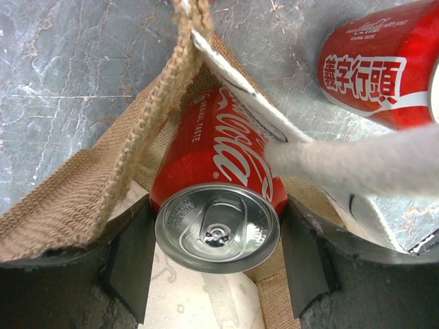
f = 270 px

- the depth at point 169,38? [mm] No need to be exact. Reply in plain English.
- About 193 millimetres from the camera.
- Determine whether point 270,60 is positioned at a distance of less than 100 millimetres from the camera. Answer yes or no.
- No
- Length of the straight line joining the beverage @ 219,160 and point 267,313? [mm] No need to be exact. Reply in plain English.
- They're about 193 millimetres apart.
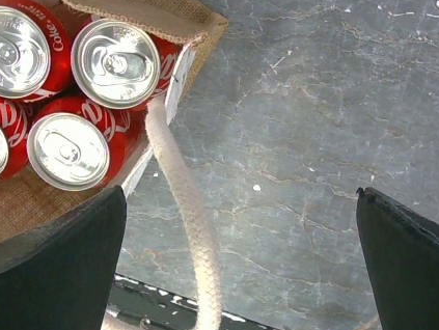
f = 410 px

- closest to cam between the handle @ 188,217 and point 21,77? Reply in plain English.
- The handle @ 188,217 is closest.
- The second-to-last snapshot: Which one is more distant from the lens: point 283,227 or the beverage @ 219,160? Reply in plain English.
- Point 283,227.
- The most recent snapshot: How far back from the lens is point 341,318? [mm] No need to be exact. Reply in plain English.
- It's 442 millimetres away.
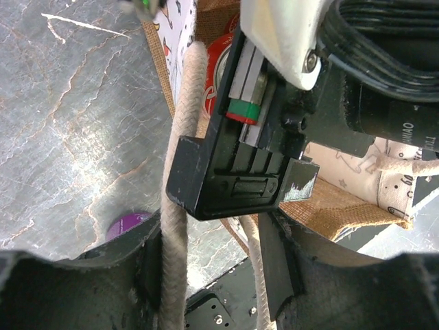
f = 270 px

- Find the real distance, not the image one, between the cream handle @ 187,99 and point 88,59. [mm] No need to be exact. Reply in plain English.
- Looks like 185 millimetres.
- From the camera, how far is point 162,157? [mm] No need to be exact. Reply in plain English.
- I'd say 282 millimetres.
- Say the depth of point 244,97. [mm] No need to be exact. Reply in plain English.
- Depth: 75 millimetres.
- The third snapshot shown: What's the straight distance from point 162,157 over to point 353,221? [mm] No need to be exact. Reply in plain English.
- Approximately 189 millimetres.
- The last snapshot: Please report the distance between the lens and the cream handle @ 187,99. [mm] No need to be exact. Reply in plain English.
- 102 millimetres or so.
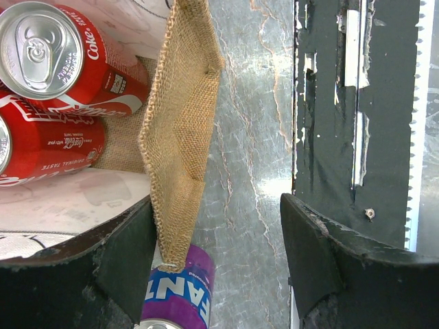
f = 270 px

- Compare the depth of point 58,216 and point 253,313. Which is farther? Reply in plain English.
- Point 253,313 sits farther back.
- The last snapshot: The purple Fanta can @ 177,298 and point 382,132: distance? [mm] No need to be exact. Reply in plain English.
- About 237 millimetres apart.
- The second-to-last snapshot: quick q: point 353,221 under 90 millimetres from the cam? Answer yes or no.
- No
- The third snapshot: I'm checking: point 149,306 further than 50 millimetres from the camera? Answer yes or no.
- Yes
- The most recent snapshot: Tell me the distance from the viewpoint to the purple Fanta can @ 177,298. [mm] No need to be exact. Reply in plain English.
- 187 millimetres or so.
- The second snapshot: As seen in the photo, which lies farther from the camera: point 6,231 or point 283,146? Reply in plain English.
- I'd go with point 283,146.
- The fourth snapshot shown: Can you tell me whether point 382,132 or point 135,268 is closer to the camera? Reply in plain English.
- Point 135,268 sits closer.
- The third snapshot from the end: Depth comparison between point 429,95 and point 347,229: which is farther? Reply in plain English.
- That would be point 347,229.
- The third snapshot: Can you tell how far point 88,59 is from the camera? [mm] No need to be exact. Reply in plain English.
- 237 millimetres.
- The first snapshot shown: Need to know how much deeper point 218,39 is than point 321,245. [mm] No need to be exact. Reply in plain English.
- by 108 millimetres
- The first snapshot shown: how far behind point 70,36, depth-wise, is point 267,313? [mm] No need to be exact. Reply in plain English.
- Approximately 50 millimetres.
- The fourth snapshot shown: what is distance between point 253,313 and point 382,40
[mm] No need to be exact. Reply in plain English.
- Best guess: 307 millimetres.
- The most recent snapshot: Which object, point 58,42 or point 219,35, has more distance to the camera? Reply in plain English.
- Point 219,35, by depth.
